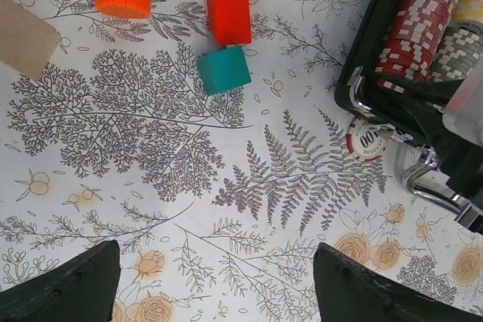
Distance of the floral cloth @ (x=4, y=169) from the lens? Report lengths in cm.
Answer: 24.1 centimetres.
How far is the teal block from where the fingertips are? Report lengths in cm.
Answer: 14.1 centimetres.
Relative to the TCP, is the floral cloth off to the right? True or false?
Answer: False.
